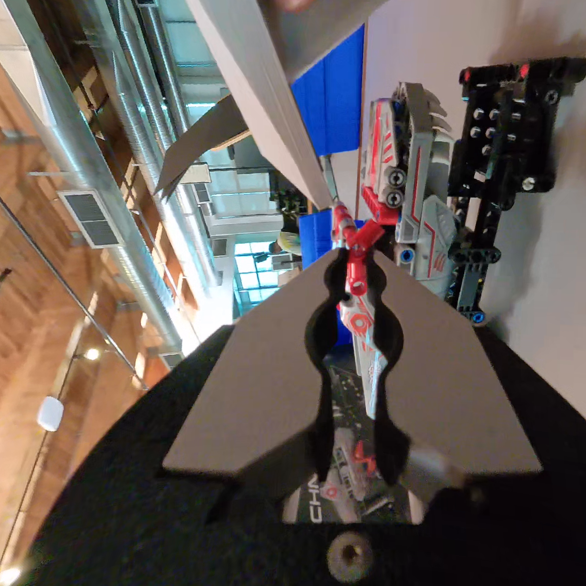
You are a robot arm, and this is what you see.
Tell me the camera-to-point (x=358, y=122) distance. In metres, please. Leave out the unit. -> 0.551
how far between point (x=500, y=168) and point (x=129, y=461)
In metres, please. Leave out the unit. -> 0.162
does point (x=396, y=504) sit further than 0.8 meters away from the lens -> No.
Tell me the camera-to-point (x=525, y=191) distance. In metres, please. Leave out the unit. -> 0.147
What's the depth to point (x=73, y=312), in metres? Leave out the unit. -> 4.396
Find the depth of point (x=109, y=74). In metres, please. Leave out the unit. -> 5.283
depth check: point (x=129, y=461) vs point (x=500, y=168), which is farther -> point (x=500, y=168)
